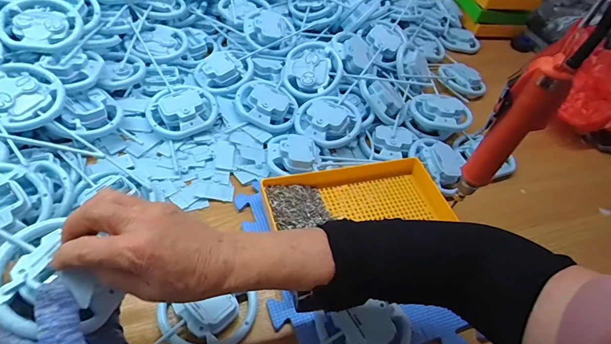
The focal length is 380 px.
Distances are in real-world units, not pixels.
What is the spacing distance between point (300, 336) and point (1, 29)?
0.58m

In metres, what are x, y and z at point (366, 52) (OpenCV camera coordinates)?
(0.116, -0.228, 0.721)

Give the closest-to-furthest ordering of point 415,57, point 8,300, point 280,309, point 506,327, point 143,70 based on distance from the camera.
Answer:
1. point 8,300
2. point 506,327
3. point 280,309
4. point 143,70
5. point 415,57

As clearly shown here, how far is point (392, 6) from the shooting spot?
0.92 meters

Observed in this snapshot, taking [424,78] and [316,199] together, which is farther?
[424,78]

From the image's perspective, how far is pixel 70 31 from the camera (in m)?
0.56

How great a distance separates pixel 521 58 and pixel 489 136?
2.437 feet

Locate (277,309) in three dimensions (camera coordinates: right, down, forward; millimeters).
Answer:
(-32, 156, 427)

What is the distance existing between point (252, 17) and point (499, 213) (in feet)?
1.85

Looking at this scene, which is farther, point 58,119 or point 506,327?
point 58,119

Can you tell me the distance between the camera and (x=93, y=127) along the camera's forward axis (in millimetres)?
540

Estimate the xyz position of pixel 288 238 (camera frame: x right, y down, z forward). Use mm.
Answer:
(-14, 57, 324)

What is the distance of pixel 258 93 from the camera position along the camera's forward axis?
2.043 feet

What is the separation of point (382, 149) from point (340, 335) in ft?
1.05

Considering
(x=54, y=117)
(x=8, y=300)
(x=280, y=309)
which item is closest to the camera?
(x=8, y=300)

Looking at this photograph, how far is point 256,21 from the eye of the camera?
2.361 ft

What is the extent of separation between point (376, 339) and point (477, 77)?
0.68 metres

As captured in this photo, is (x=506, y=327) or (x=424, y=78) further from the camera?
(x=424, y=78)

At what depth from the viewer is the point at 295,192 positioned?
1.706 feet

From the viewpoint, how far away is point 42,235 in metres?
0.31

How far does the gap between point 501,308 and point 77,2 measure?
0.73m

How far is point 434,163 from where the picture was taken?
23.78 inches

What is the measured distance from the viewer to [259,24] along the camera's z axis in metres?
0.71
